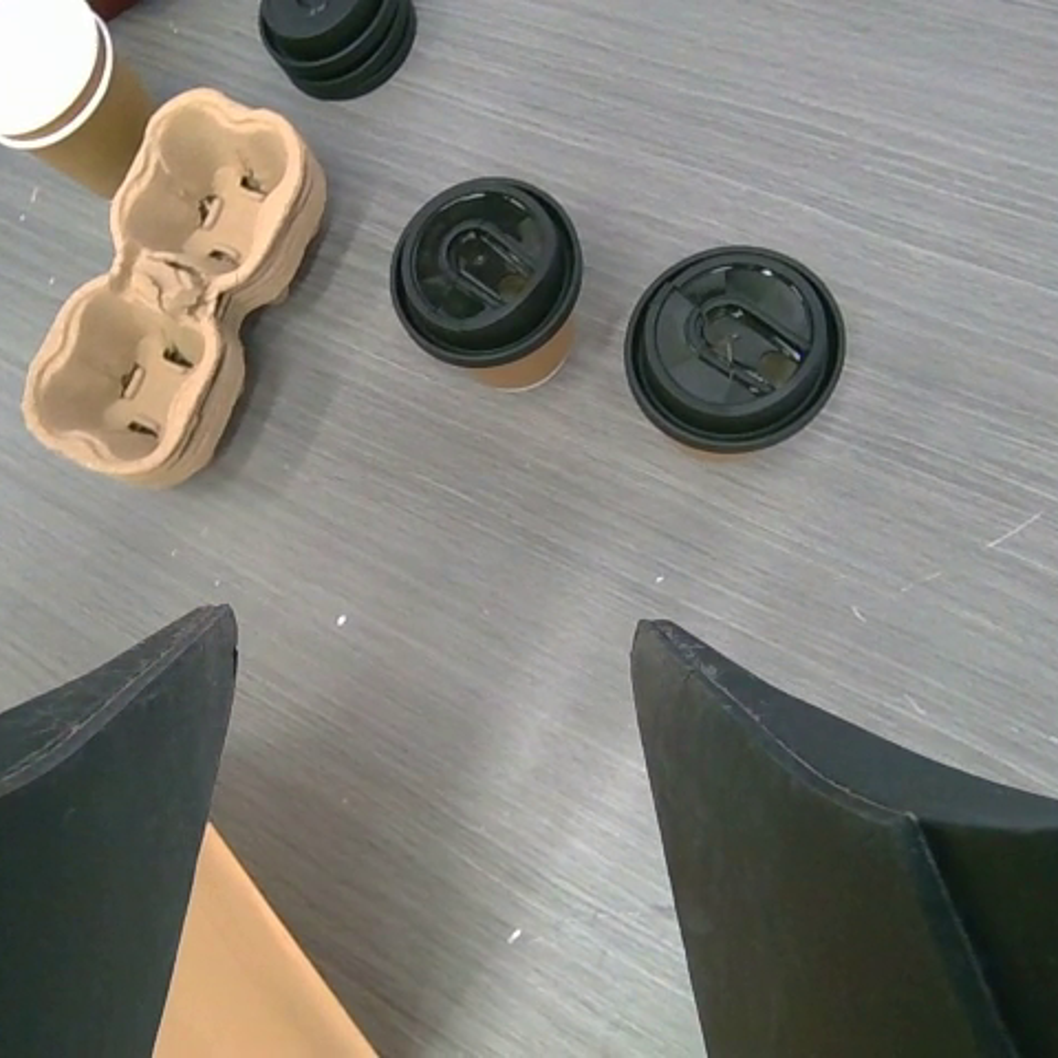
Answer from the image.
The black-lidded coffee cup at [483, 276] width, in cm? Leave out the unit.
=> 8
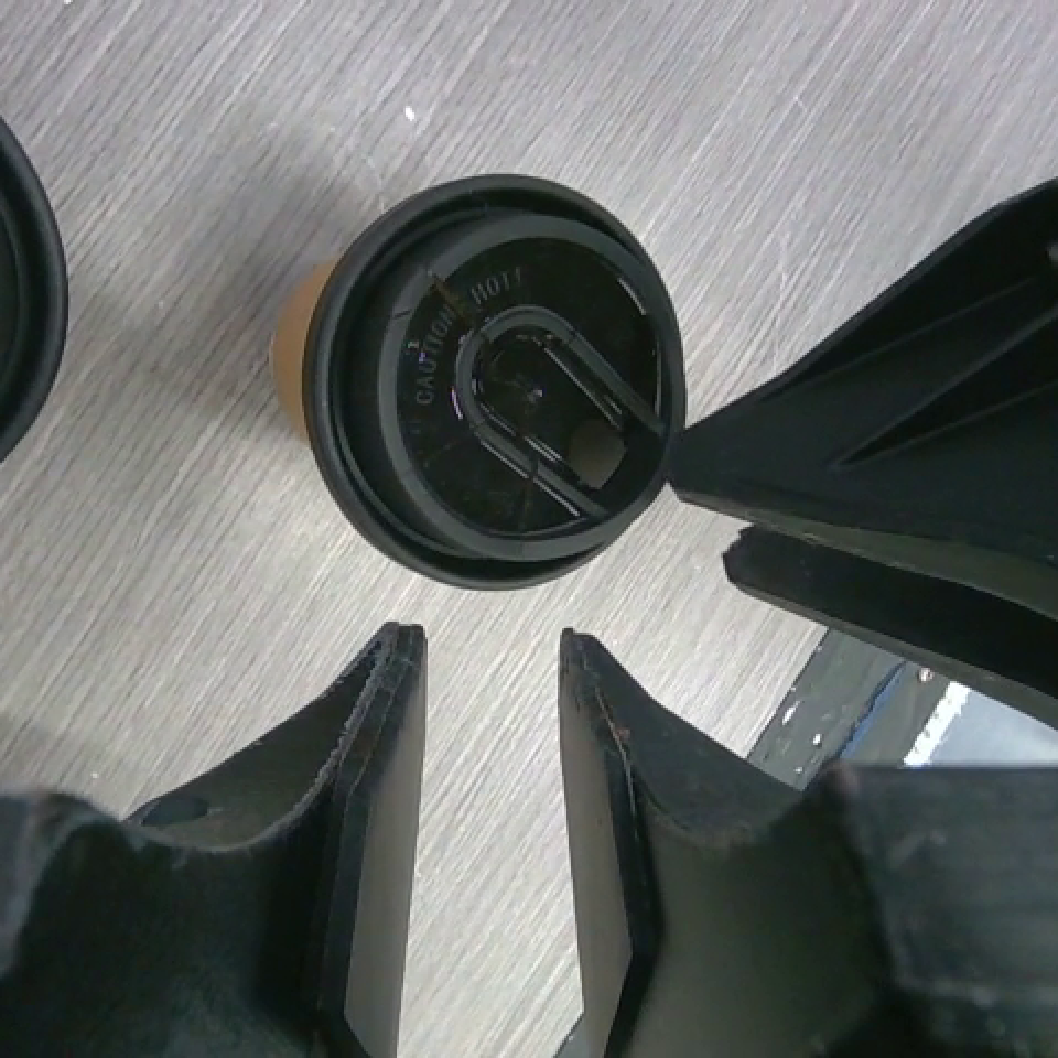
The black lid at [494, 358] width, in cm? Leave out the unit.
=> 8
